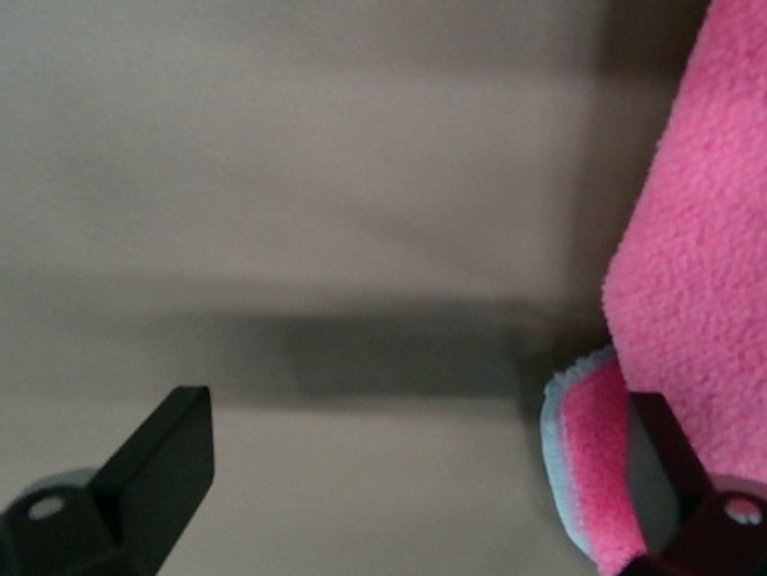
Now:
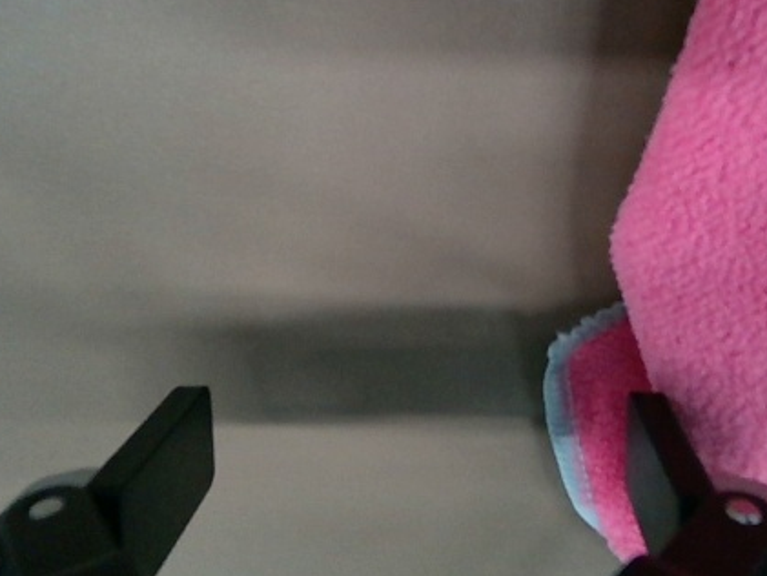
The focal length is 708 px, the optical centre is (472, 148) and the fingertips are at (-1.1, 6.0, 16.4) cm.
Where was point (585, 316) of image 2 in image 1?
[580, 357]
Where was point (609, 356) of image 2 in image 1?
[600, 393]
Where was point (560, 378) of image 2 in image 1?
[555, 413]
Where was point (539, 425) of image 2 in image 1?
[535, 450]
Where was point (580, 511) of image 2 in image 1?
[572, 536]
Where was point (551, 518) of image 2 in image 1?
[544, 538]
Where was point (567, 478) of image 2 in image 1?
[560, 505]
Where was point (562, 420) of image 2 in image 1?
[557, 452]
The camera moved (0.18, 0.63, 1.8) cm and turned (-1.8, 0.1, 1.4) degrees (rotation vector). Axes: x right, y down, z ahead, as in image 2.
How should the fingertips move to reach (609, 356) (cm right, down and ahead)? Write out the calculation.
In image 1: (600, 393)
Lens distortion: small
Without the rotation = (600, 393) rotated by (1.8, -0.1, -1.4) degrees = (603, 365)
Parallax in y = 365 − 356 = 9 px, too small to triangulate
Depth by eye ≈ 15.3 cm
Right of the camera = (x − centre x) × depth / focal length = (609 − 472) × 15.3 / 708 = 3.0 cm
Down from the camera = (y − centre y) × depth / focal length = (356 − 148) × 15.3 / 708 = 4.5 cm
Offset = (right, down, depth) − fingertips = (3.0, 4.5, 15.3) − (-1.1, 6.0, 16.4) = (4.1, -1.5, -1.1) cm
Between the fingers? maybe
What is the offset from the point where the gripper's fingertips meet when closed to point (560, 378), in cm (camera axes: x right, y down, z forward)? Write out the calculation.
In image 1: (555, 413)
Lens distortion: small
Without the rotation = (555, 413) rotated by (1.8, -0.1, -1.4) degrees = (559, 386)
Parallax in y = 386 − 378 = 8 px, too small to triangulate
Depth by eye ≈ 15.7 cm
Right of the camera = (x − centre x) × depth / focal length = (560 − 472) × 15.7 / 708 = 2.0 cm
Down from the camera = (y − centre y) × depth / focal length = (378 − 148) × 15.7 / 708 = 5.1 cm
Offset = (right, down, depth) − fingertips = (2.0, 5.1, 15.7) − (-1.1, 6.0, 16.4) = (3.1, -0.9, -0.7) cm
Between the fingers? maybe
